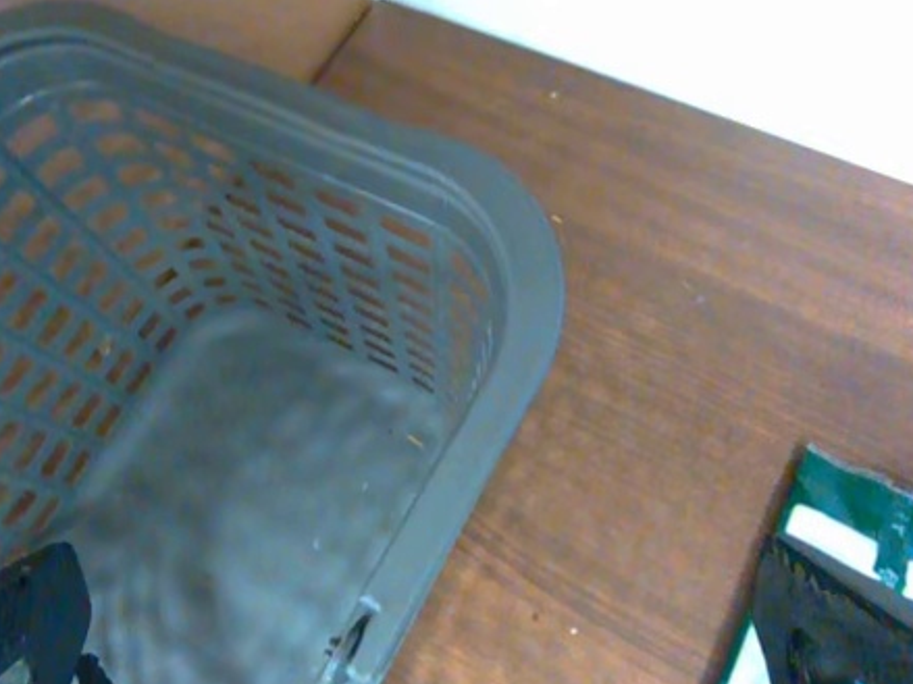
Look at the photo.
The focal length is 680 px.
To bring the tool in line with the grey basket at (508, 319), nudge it right.
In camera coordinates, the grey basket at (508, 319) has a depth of 214 millimetres.
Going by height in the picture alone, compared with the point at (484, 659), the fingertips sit higher.
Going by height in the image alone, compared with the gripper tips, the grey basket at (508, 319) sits higher.
